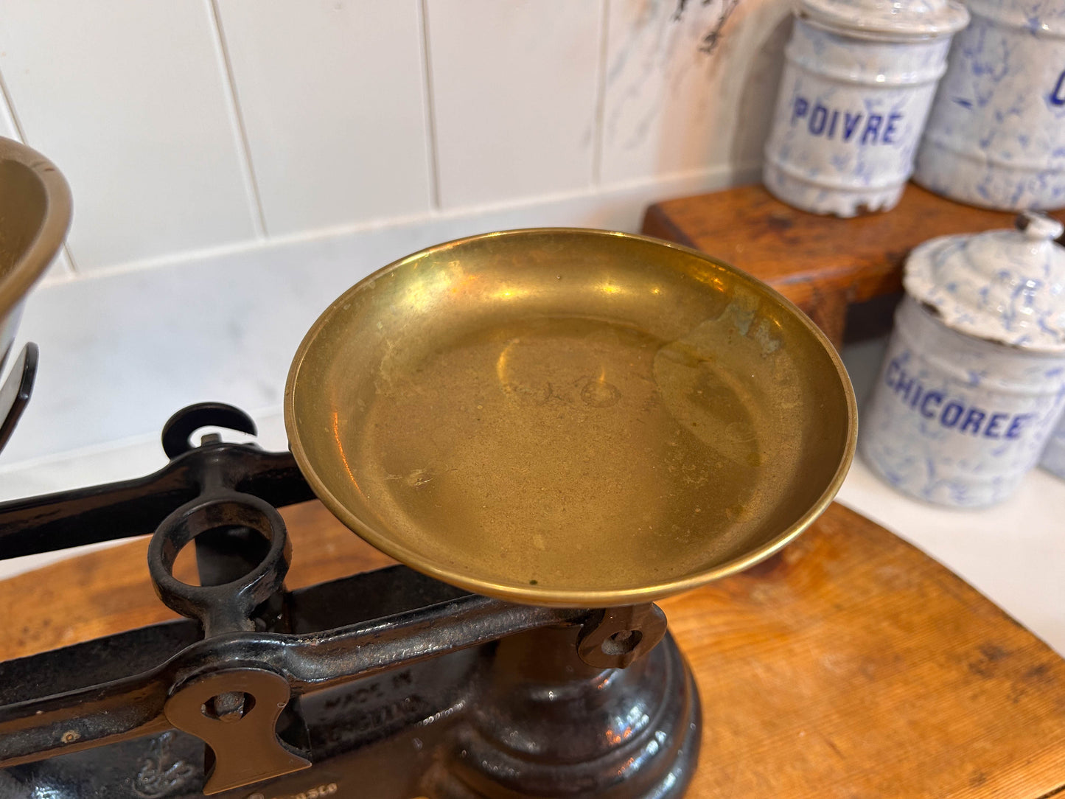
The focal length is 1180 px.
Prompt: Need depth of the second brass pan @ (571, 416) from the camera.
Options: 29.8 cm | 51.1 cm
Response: 51.1 cm

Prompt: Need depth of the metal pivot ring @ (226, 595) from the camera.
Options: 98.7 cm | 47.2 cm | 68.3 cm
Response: 47.2 cm

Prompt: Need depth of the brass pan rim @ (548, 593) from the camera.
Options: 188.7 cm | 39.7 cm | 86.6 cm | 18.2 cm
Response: 39.7 cm

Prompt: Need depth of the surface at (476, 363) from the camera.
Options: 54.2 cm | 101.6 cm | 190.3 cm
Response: 54.2 cm

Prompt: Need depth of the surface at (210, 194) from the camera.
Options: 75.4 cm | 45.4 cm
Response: 75.4 cm

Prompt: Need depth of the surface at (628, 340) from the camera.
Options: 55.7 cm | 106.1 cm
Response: 55.7 cm

